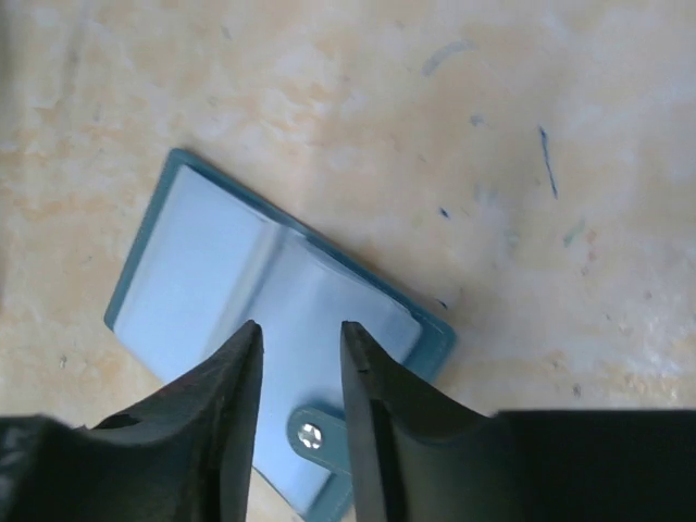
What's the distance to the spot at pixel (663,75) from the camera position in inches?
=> 6 in.
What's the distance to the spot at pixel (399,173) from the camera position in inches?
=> 7 in.
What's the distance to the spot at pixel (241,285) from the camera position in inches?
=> 8 in.
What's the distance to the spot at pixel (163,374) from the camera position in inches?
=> 8 in.
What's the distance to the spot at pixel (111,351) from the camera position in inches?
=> 10 in.
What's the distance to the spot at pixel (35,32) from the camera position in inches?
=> 11 in.
